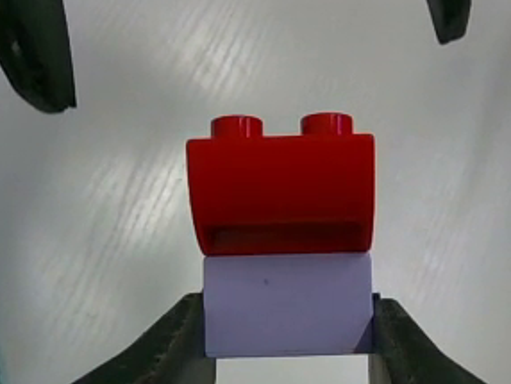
Please say whether the red lego at (268, 193) is narrow enough for gripper fingers that open to 6.4 cm. Answer yes or no.
Answer:
yes
width of the lilac brick at (268, 304) more than 3 cm? Answer yes or no.
Answer:
no
is the lilac brick at (268, 304) down or up from the red lego at (268, 193) in the photo? one word answer
Answer:
down
